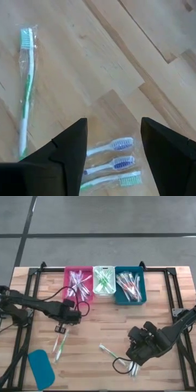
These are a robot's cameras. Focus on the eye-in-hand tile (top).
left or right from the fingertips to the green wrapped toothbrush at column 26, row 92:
left
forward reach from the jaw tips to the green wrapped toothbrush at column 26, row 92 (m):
0.137
